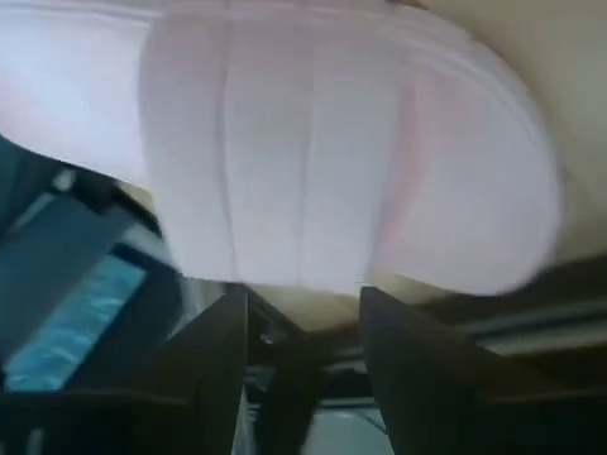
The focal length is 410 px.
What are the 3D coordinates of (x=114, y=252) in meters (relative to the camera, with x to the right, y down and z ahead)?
(-0.131, 0.017, 0.275)

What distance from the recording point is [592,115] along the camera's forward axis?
12.2 cm

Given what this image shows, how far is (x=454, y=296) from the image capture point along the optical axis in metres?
0.190

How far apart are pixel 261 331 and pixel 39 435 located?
25.0 cm

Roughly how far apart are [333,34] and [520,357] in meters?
0.155

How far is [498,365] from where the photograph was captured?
0.222 feet

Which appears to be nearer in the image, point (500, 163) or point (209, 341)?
point (209, 341)

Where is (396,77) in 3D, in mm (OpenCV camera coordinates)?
(23, -38, 106)

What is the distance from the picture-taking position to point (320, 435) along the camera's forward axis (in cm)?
26.7

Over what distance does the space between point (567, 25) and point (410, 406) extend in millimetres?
102

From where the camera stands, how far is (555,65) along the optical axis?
0.117 meters

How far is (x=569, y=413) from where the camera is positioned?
44mm

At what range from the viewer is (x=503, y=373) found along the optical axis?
65 millimetres

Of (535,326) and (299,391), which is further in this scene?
(299,391)

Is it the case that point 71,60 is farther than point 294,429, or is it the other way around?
point 294,429

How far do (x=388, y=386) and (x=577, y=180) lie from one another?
0.323 feet

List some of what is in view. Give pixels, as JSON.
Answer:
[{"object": "strap", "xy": [286, 151]}]

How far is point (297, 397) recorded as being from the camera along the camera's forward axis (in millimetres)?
273
